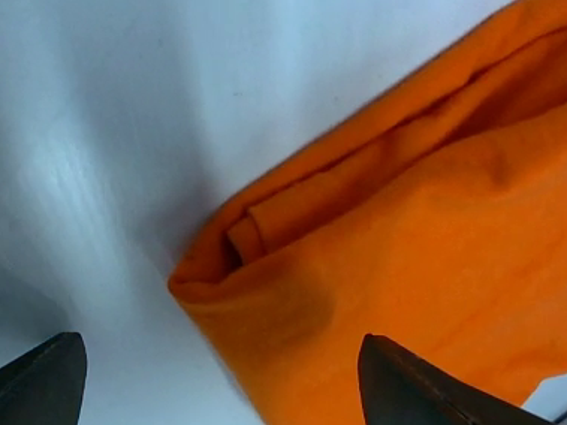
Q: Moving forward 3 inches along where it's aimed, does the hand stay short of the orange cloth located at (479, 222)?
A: no
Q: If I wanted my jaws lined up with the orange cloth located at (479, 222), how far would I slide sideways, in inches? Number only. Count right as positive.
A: 3.0
